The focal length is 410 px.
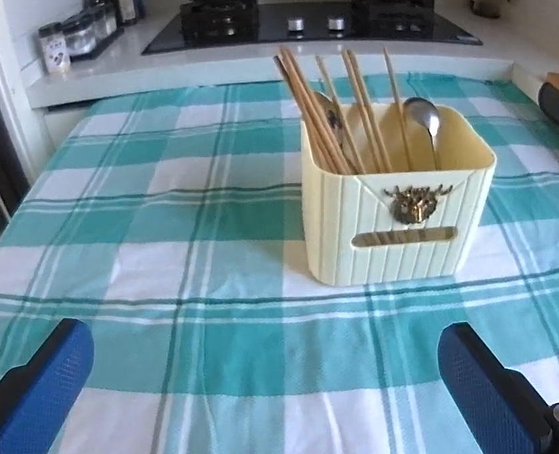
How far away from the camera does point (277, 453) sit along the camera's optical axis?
26.4cm

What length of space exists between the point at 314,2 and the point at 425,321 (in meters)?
1.053

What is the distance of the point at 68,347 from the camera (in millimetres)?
97

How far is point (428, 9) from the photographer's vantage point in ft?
2.825

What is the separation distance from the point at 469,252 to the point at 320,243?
171 mm

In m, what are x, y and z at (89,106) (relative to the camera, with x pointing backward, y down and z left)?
(-0.770, -0.248, 0.396)

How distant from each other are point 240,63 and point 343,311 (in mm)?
537

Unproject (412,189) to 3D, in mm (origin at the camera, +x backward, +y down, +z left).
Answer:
(-307, -28, -102)

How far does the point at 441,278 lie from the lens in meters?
0.379

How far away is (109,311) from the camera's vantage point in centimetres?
36.6

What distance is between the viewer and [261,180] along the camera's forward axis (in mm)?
515

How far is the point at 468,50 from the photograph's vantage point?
0.752 m

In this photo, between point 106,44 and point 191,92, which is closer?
point 191,92

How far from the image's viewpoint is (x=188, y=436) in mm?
275

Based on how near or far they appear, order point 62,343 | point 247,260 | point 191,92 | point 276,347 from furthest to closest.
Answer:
point 191,92
point 247,260
point 276,347
point 62,343

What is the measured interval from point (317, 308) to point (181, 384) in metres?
0.136

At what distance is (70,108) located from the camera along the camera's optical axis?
76.9 cm

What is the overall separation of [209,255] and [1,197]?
0.706 metres

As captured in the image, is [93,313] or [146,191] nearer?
[93,313]

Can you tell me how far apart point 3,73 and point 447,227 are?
0.805 metres

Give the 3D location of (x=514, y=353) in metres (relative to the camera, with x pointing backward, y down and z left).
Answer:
(-0.308, 0.112, -0.206)

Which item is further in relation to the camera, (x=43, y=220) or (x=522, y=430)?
(x=43, y=220)

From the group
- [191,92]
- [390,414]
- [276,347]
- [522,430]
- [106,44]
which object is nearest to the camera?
[522,430]
